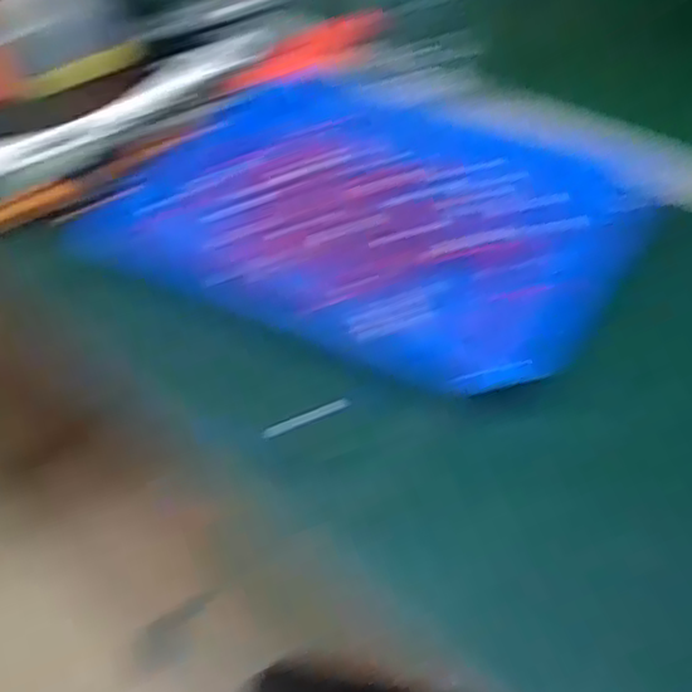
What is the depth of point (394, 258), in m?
0.513
